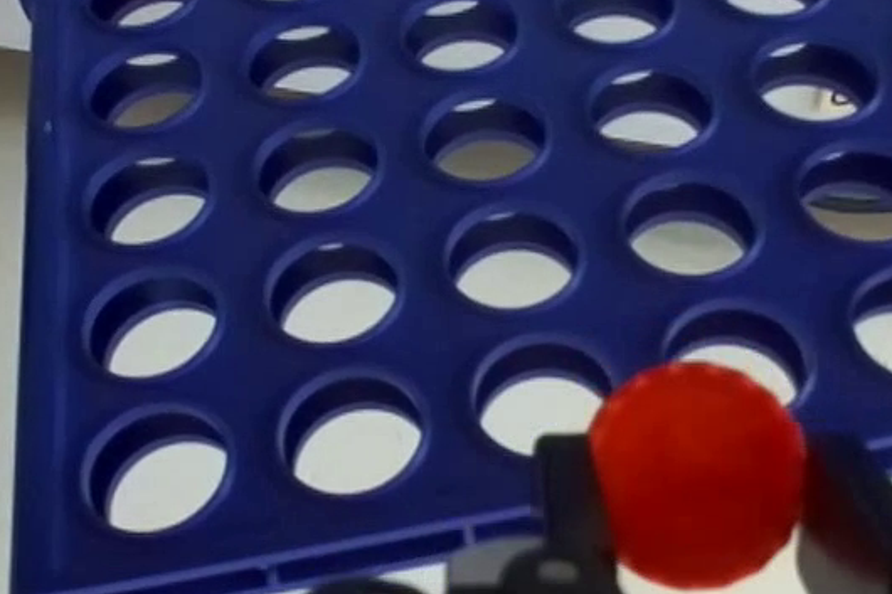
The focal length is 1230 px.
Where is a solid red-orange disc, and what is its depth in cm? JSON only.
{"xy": [699, 475], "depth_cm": 16.0}
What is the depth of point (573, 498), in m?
0.14
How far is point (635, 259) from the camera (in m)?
0.23
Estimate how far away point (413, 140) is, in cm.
24.8
